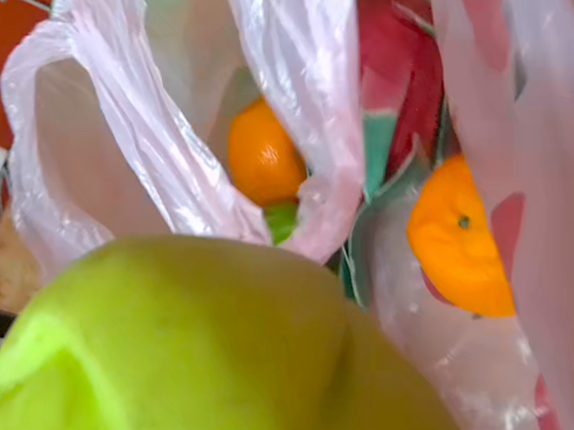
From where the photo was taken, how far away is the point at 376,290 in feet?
1.16

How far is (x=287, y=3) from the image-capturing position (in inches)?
6.44

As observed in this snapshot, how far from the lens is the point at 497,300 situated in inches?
11.42

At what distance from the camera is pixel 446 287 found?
12.04 inches

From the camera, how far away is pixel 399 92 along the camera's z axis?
31.0 cm

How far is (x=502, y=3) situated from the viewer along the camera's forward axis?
15.6 cm

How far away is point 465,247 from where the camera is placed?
0.950ft

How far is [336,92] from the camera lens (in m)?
0.16

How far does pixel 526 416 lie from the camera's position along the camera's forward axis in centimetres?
30.3
